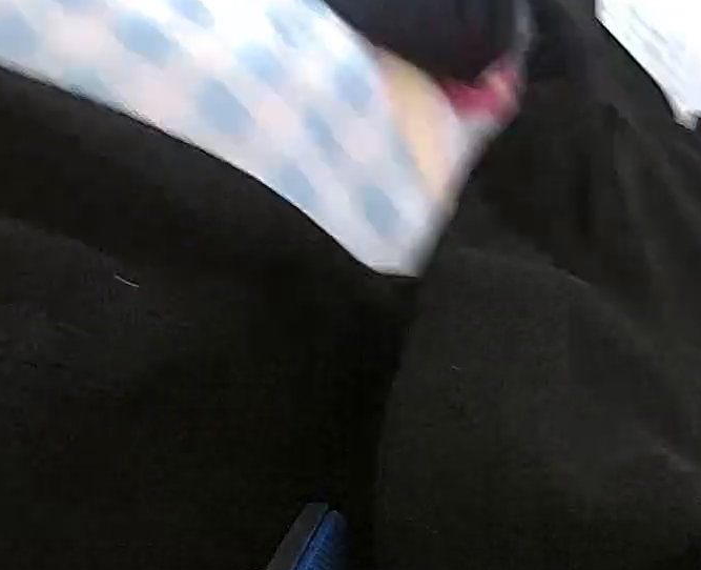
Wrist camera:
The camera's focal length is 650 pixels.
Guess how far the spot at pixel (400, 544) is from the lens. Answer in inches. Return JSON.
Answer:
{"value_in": 4.4}
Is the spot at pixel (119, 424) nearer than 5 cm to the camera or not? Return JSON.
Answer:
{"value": false}
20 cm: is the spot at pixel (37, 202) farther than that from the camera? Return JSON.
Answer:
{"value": false}
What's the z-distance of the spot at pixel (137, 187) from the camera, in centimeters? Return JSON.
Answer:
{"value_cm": 14.6}
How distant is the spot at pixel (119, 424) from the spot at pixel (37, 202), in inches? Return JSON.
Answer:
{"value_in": 2.1}
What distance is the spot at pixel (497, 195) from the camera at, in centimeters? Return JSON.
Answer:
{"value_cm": 25.2}
